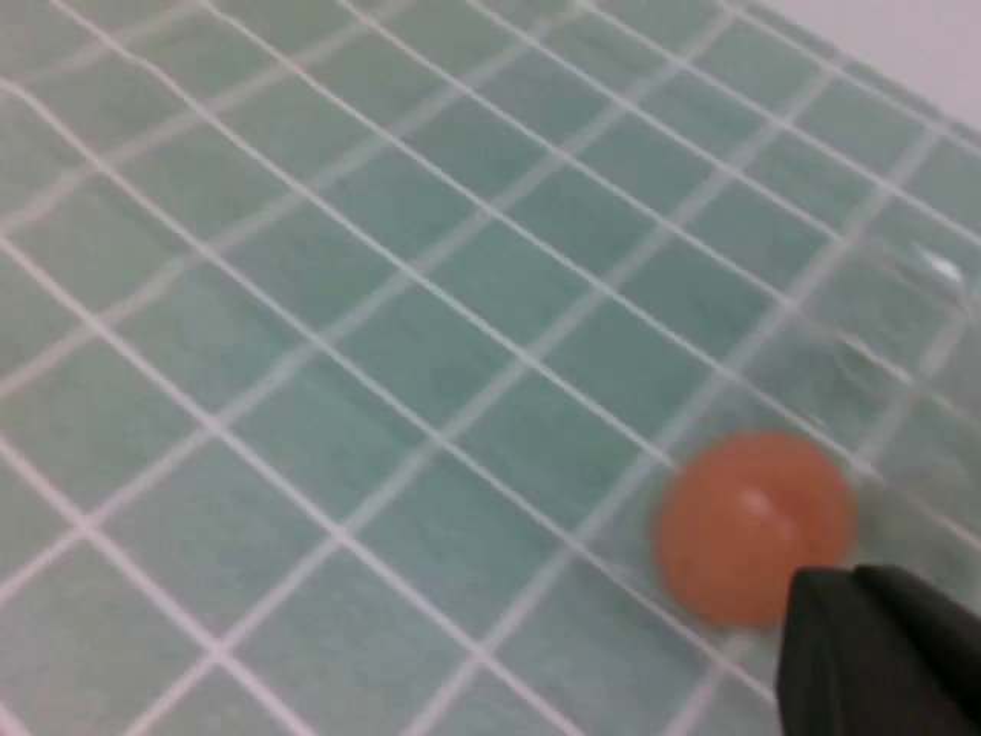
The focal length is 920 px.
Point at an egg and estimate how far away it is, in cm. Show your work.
Location: (754, 525)
Endpoints: (675, 598), (827, 454)
Span in pixels = sqrt((827 - 675)**2 + (598 - 454)**2) = 209 px
Physical span ~ 5.5 cm
Depth = focal length * physical span / span in pixels = 920 * 5.5 / 209 = 24.2 cm
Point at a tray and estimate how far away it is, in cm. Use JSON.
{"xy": [920, 308], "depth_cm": 31.3}
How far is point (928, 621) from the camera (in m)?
0.099
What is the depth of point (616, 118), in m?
0.341
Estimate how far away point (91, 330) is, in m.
0.261
